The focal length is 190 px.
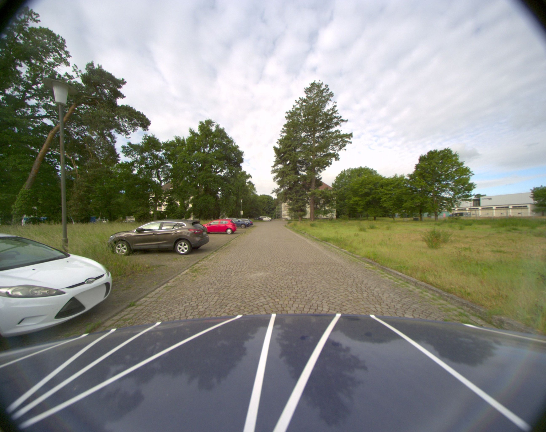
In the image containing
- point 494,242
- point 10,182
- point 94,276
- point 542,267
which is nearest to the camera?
point 94,276

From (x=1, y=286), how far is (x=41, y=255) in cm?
123

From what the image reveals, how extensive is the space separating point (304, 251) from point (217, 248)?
4.94m

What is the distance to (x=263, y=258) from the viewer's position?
742 cm

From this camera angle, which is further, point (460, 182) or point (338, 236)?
point (460, 182)

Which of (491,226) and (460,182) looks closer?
(491,226)

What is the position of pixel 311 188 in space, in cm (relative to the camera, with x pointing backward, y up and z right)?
(-4435, 688, 861)

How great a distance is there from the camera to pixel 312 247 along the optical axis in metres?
10.5

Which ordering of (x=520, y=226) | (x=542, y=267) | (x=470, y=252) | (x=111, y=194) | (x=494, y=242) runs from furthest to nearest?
(x=111, y=194), (x=520, y=226), (x=494, y=242), (x=470, y=252), (x=542, y=267)

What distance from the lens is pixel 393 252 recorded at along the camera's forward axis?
27.3 ft

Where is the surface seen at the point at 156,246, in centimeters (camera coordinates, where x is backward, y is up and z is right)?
(-873, -129, -534)

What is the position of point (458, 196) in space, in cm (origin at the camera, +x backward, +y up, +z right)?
(-2675, 308, 2573)

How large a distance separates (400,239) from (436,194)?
76.8ft

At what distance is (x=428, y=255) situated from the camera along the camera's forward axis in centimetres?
789

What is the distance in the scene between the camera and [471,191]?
1114 inches

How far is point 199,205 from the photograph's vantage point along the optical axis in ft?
148

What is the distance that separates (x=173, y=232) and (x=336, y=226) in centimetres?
2150

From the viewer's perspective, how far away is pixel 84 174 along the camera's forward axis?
23857 millimetres

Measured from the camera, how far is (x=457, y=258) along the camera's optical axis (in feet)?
23.1

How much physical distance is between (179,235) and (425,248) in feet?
38.1

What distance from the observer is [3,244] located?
3499 mm

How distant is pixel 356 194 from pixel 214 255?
147 ft
